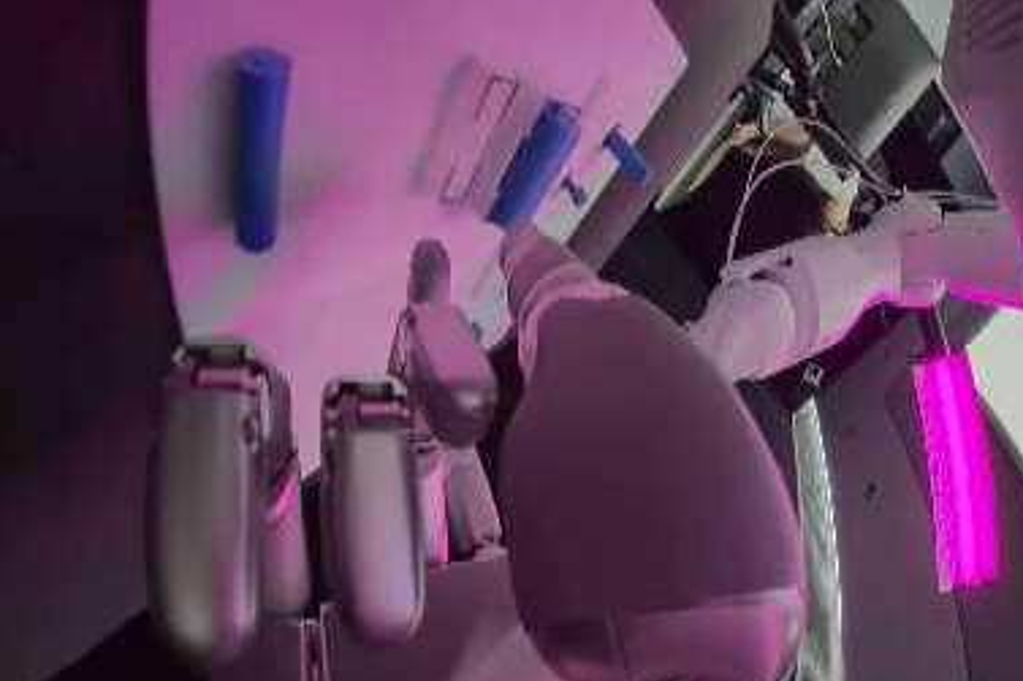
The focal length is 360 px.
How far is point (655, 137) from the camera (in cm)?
39.2
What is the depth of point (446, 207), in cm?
19.5
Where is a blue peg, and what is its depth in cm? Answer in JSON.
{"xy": [261, 145], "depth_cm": 7.7}
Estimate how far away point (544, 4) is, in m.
0.133
